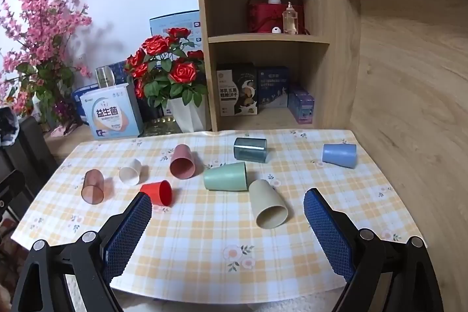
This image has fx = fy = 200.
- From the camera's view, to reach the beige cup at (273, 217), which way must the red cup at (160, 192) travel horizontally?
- right
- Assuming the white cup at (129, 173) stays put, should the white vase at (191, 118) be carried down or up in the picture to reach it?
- down
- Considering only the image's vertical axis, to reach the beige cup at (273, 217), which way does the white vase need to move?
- down
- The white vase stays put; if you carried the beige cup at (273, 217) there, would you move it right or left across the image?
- left
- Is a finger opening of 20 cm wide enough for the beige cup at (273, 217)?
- yes
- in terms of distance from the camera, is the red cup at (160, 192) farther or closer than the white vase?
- closer
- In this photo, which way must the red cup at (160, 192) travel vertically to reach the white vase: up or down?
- up
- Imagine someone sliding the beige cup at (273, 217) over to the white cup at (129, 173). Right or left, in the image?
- left
